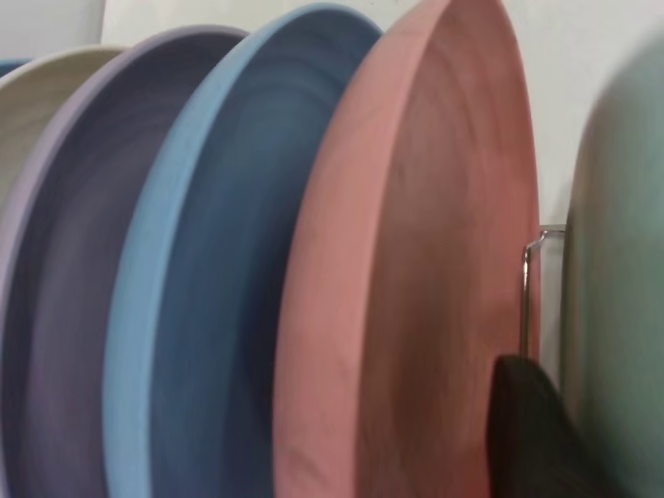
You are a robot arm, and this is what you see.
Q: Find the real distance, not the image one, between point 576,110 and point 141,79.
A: 19.4 cm
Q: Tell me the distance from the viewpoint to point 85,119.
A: 15.7 cm
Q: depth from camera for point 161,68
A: 18.0 cm
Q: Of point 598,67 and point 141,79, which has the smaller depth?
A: point 141,79
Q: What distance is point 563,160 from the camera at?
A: 28.5 cm
